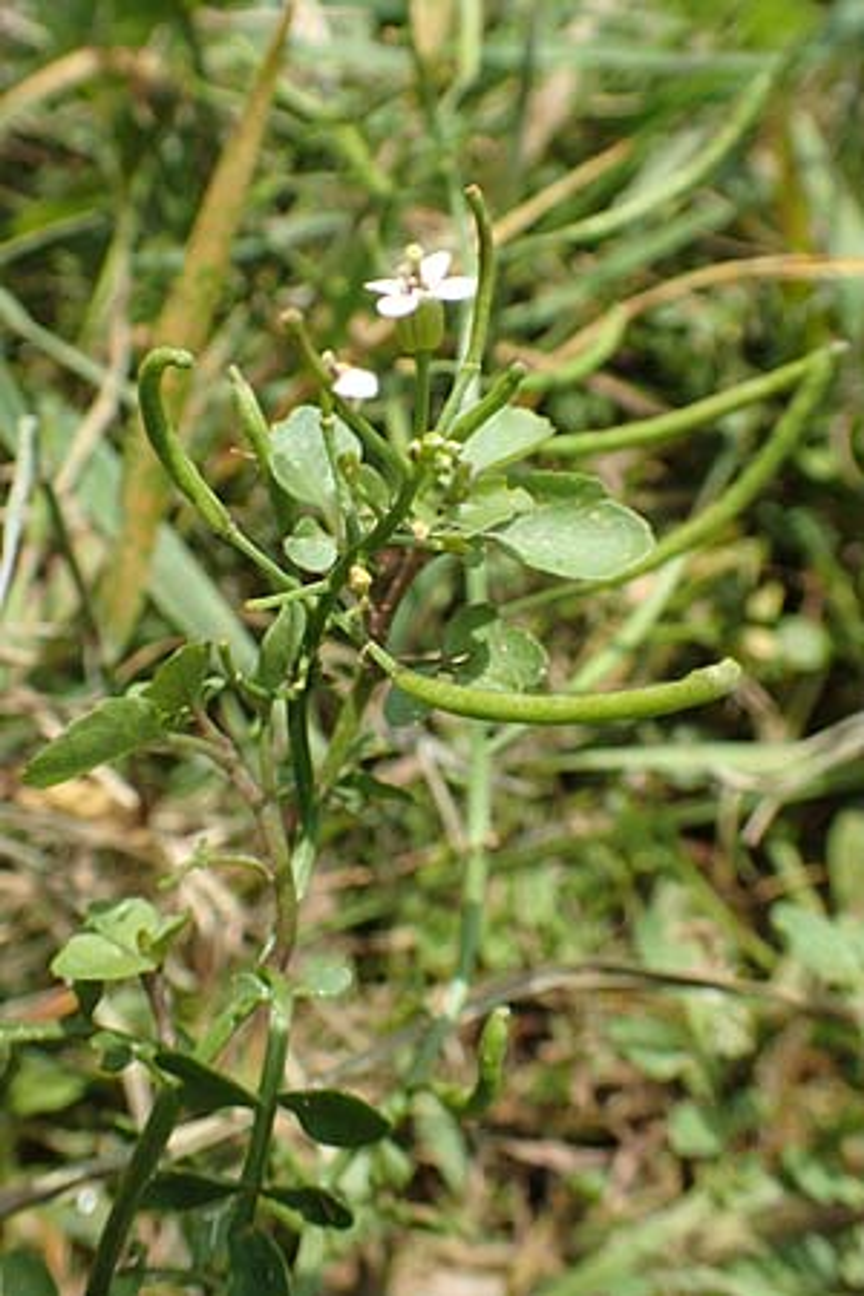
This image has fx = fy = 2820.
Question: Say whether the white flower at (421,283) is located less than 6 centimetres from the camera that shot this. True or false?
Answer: false

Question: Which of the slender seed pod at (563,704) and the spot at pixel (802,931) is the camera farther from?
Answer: That's the spot at pixel (802,931).

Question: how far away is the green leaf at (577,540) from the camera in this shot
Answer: The green leaf at (577,540) sits about 15.1 centimetres away.

